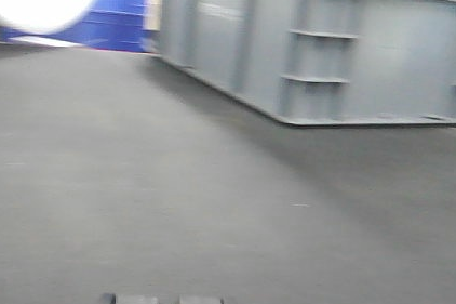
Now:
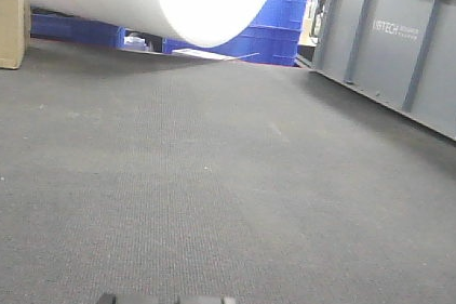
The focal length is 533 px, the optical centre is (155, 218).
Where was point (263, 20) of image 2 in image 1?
[103, 5]
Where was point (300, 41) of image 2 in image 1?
[149, 26]
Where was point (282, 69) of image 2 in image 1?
[125, 55]
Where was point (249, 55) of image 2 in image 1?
[95, 41]
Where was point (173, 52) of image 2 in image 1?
[9, 40]
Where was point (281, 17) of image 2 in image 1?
[122, 2]
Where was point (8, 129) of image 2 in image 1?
out of view
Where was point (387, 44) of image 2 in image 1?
[214, 27]
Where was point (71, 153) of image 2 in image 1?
out of view
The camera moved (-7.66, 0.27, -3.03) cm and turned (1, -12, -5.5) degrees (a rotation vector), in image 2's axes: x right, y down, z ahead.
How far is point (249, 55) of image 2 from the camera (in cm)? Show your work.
In image 1: (95, 41)
Lens distortion: small
Corrected for the turn = (95, 41) rotated by (-1, 12, 5.5) degrees = (224, 51)
Shift in x = 224 - 249 = -25 px
Pixels from centre = 224 - 155 = 69 px
Depth = (focal length * move right - pixels from centre * move ahead) / shift = (533 * (-7.66) - 69 * (-3.03)) / (-25) = (-4082.78 - (-209.07)) / (-25) = -3873.71 / (-25) = 154.9 cm
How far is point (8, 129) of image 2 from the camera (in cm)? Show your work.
In image 1: out of view, so can't triangulate
Estimated depth: about 65.2 cm
